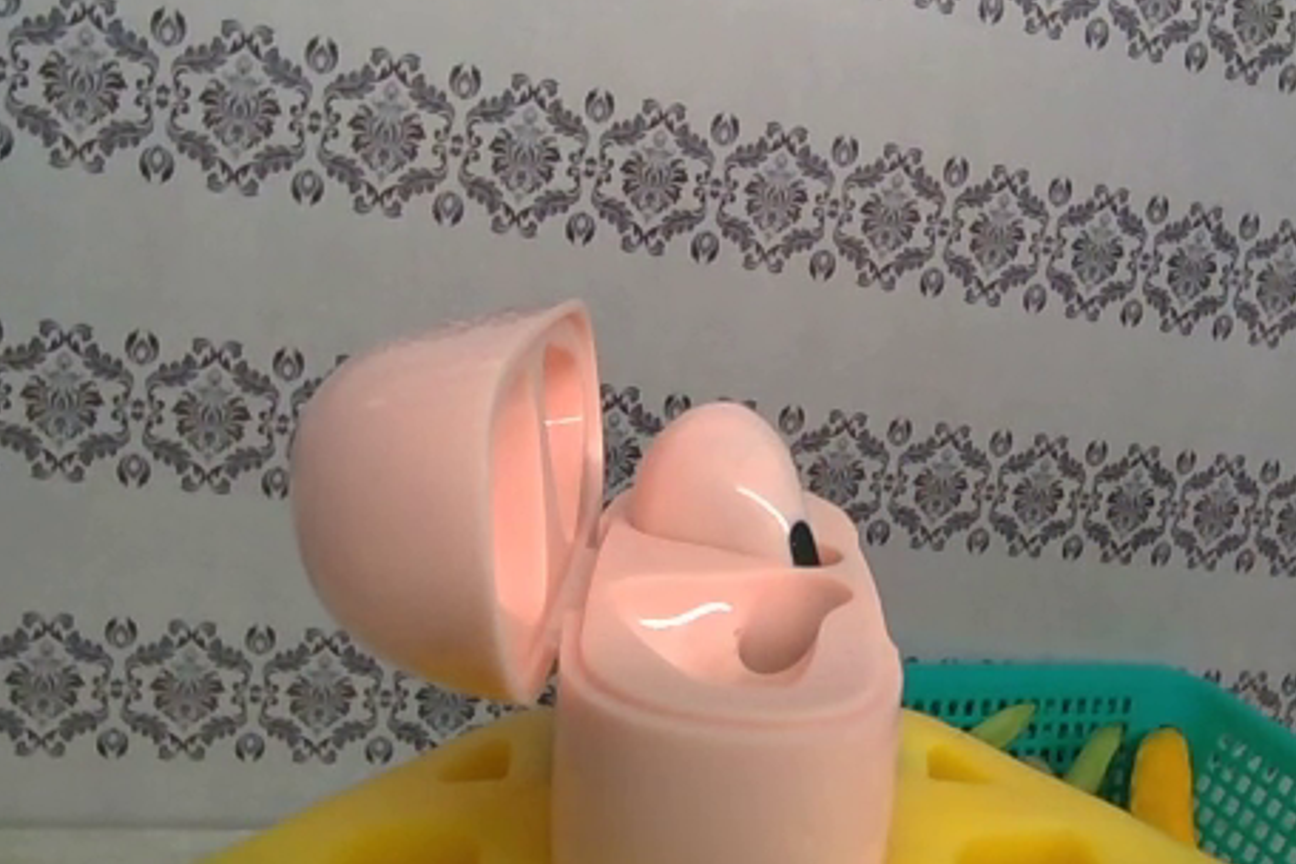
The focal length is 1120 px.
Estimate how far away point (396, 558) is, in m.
0.06
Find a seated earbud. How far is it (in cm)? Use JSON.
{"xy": [717, 484], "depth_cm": 8.5}
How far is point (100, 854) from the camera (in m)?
0.50
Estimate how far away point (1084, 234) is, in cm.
57.9
